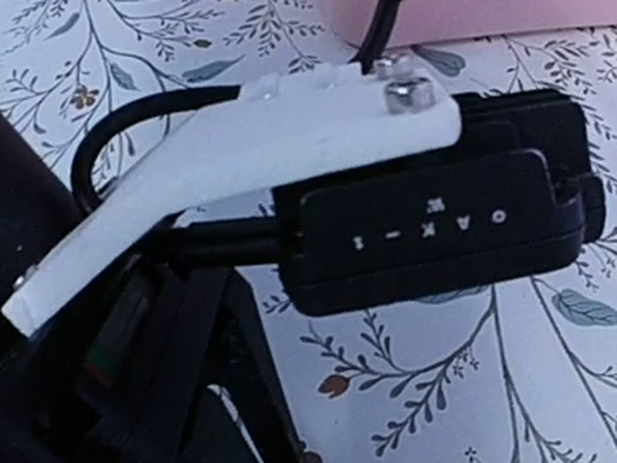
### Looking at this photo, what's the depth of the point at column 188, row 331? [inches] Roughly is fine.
Approximately 4 in.

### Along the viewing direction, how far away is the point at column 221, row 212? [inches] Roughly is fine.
Approximately 10 in.

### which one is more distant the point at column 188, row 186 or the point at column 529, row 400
The point at column 529, row 400.

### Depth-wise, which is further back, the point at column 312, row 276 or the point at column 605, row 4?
The point at column 605, row 4.

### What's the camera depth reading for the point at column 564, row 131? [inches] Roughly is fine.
Approximately 3 in.

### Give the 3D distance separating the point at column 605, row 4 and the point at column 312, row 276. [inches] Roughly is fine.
Approximately 12 in.

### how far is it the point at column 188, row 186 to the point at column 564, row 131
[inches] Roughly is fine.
Approximately 2 in.

